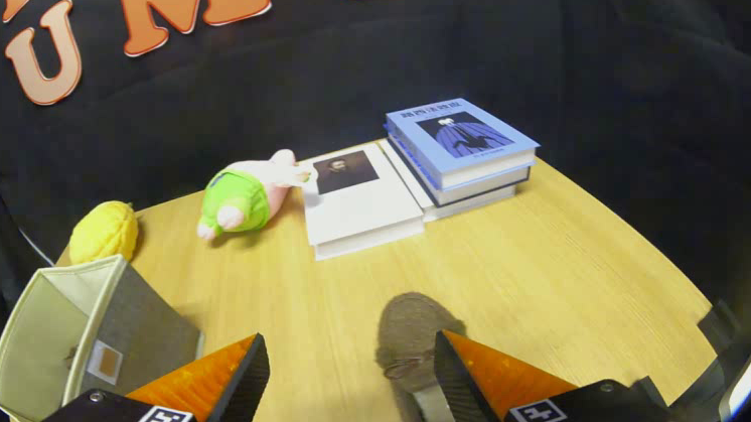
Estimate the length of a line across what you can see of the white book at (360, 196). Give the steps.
Actual size ≈ 15.9 cm
Endpoints: (305, 212), (404, 185)
Size in the image = sqrt((404 - 305)^2 + (212 - 185)^2) = 103 px
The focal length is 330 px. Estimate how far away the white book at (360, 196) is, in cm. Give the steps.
Depth = focal length * actual size / size in the image = 330 * 15.9 / 103 = 50.9 cm
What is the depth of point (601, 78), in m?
0.637
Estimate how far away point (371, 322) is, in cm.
34.7
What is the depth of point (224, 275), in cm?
45.8
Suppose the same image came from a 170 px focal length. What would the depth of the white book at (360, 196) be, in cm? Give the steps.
Depth = focal length * actual size / size in the image = 170 * 15.9 / 103 = 26.2 cm
